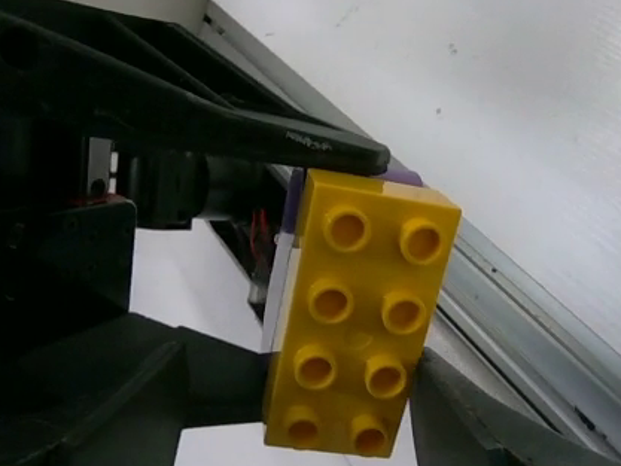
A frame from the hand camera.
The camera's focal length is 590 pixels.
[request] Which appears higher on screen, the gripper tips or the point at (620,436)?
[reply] The gripper tips
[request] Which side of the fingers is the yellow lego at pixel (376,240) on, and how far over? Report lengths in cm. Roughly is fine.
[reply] Right: 2 cm
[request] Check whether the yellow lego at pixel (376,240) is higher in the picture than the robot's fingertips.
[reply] Yes
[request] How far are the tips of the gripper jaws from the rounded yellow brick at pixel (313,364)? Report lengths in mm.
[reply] 20 mm
